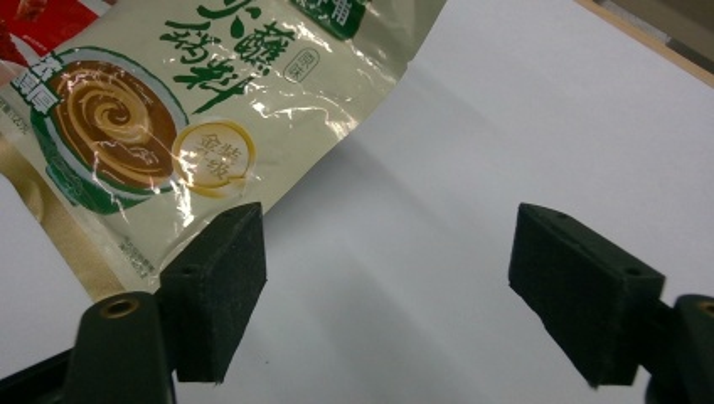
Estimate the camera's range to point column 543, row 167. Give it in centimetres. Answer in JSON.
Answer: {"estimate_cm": 20.8}
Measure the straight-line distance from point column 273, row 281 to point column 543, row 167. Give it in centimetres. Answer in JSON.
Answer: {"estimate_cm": 16.2}
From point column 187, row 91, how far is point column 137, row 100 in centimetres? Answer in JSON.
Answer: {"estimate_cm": 2.0}
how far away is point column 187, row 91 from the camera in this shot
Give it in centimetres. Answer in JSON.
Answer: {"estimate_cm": 14.9}
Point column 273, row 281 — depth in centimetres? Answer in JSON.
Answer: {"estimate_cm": 14.1}
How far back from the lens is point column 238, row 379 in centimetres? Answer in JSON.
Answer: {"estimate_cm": 12.0}
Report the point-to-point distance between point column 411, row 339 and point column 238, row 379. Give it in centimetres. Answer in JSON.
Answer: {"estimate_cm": 6.3}
